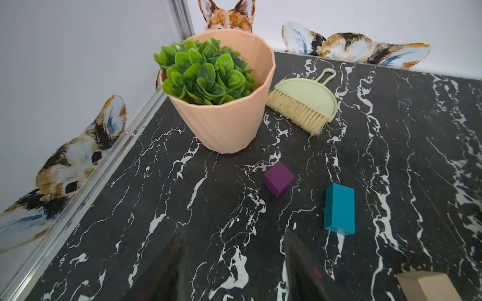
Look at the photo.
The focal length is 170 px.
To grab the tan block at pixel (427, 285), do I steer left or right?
right
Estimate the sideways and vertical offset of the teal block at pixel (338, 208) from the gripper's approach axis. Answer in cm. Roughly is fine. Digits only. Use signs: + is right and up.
12, -6
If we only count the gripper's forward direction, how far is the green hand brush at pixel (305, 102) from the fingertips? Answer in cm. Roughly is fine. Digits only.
25
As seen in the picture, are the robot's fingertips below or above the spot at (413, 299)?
above
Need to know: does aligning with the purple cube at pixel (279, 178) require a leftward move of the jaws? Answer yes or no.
no
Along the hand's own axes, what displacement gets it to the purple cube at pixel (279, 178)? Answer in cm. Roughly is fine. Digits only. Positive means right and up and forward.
6, -5, 12
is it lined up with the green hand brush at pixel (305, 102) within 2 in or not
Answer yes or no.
no
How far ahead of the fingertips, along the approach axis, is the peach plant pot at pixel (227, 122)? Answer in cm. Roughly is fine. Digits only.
12
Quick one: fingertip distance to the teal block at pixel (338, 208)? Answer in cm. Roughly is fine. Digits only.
16
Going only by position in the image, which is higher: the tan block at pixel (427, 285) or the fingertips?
the fingertips
